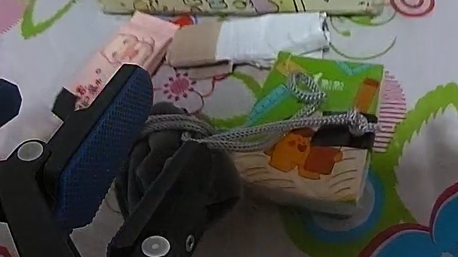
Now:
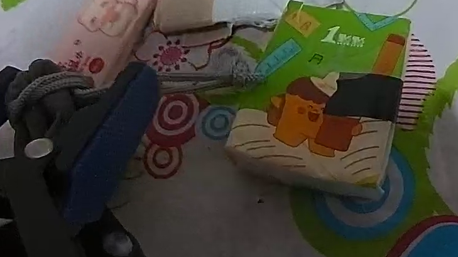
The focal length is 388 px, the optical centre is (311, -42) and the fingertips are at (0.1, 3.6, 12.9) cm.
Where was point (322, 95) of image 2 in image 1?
[309, 130]
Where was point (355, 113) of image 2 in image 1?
[336, 143]
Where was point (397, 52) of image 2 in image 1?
[372, 93]
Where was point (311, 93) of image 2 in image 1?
[299, 128]
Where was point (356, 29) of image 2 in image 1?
[337, 75]
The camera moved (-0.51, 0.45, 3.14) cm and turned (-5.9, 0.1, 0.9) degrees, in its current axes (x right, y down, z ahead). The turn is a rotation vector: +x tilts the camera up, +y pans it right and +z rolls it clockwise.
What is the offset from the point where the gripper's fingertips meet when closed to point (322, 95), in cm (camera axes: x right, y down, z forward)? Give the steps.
In image 1: (309, 130)
Lens distortion: too large to triangulate
Depth: about 12.7 cm
Right of the camera: about 0.4 cm
Down from the camera: about 4.7 cm
From the fingertips = (right, down, depth) - fingertips = (0.4, 4.7, 12.7) - (0.1, 3.6, 12.9) = (0.3, 1.1, -0.2) cm
If I closed now, would that point be between the fingertips? yes
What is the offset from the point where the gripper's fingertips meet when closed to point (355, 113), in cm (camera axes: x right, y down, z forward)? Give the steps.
In image 1: (336, 143)
Lens distortion: too large to triangulate
Depth: about 12.1 cm
Right of the camera: about 1.5 cm
Down from the camera: about 5.1 cm
From the fingertips = (right, down, depth) - fingertips = (1.5, 5.1, 12.1) - (0.1, 3.6, 12.9) = (1.4, 1.5, -0.8) cm
If I closed now, would that point be between the fingertips? maybe
